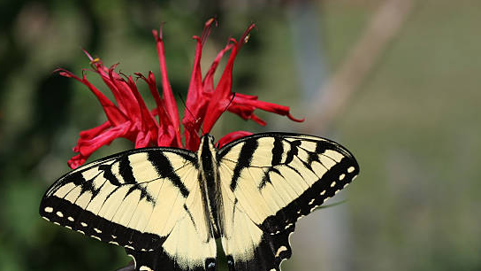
Q1. i need the depth for the red flower seen at x=166, y=109
Write numbers in words.
A1. twelve inches

